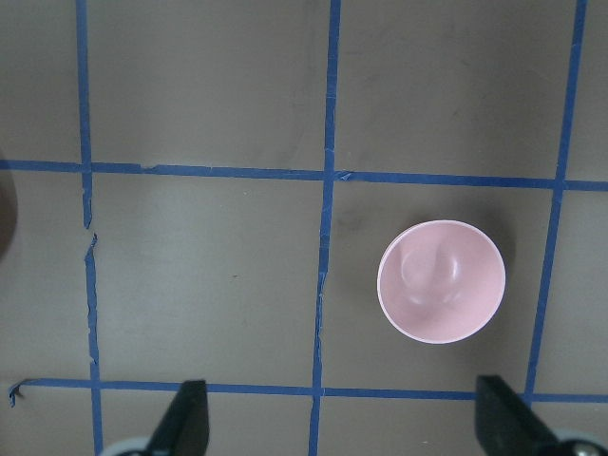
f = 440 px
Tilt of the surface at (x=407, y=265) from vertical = 86°
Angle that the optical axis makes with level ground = 80°
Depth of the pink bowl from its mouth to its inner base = 0.051 m
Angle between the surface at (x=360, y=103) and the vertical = 90°
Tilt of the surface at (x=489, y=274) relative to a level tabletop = 64°
